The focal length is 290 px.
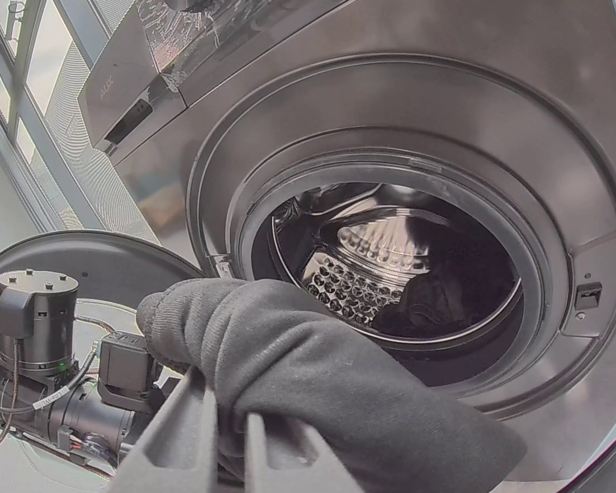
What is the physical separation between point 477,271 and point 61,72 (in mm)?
2181

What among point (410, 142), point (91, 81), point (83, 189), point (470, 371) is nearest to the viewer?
point (410, 142)

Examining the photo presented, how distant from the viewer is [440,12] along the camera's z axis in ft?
0.406

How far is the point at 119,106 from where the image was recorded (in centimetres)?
24.1

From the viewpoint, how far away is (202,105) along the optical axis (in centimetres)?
21.7

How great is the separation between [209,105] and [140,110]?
9.3 cm

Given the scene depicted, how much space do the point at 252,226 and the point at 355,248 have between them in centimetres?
37.3

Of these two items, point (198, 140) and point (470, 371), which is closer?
point (198, 140)

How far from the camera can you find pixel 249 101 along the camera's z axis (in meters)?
0.206

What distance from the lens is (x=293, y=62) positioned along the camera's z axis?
0.171m

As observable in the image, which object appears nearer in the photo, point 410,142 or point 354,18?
point 354,18

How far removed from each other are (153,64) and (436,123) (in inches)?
9.06

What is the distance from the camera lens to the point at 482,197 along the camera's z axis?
18.7 cm

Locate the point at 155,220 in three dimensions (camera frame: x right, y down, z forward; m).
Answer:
(-0.209, -0.033, 0.363)

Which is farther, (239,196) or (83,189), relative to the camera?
(83,189)

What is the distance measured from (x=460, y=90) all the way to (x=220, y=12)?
162 mm

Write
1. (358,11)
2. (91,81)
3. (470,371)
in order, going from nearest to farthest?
(358,11) < (91,81) < (470,371)

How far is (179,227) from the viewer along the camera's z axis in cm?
35.0

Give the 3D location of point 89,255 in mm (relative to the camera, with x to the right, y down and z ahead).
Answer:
(-251, 18, 277)

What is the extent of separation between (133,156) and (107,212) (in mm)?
1969

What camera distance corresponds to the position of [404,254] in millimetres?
584

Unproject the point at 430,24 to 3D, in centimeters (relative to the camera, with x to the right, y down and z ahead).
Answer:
(7.4, -11.4, 13.0)

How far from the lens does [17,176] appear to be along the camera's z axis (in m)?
1.966
